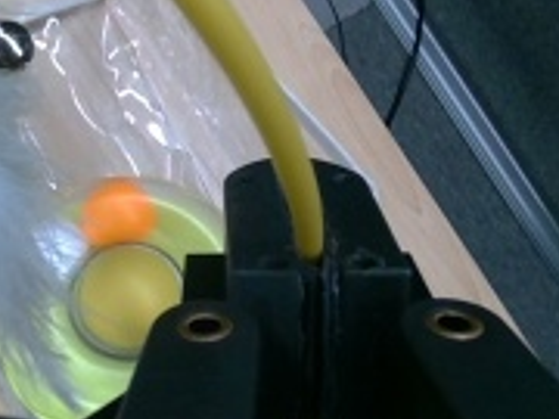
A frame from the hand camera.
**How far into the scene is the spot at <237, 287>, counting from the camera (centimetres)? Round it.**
I'd say 8 centimetres.

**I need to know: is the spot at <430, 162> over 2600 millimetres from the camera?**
no

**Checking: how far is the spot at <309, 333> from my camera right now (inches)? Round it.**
3 inches.

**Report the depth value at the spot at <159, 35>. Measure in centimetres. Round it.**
The camera is 51 centimetres from the spot at <159, 35>.

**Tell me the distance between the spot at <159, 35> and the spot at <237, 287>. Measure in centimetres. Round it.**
They're about 46 centimetres apart.

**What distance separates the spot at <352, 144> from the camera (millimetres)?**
It's 559 millimetres away.

